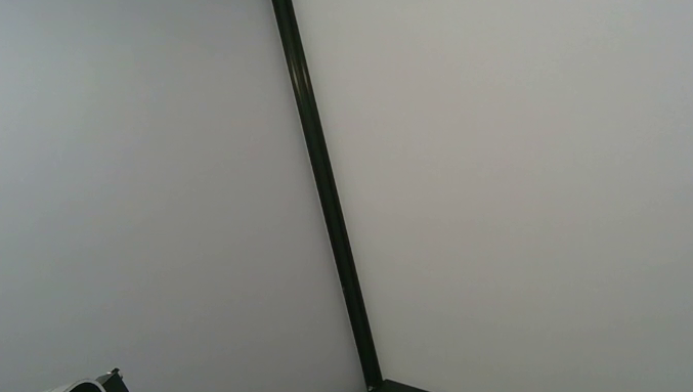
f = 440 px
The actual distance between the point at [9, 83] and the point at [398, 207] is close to 61.3cm.
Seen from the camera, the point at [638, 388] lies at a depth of 59.7cm.
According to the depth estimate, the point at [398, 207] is 83.2cm from the camera.
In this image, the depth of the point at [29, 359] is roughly 58.7cm.
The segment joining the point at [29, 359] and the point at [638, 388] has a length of 82.6cm.
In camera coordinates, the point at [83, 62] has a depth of 65.6cm.
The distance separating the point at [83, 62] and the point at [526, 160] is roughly 65.8cm.
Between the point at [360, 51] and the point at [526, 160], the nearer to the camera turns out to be the point at [526, 160].
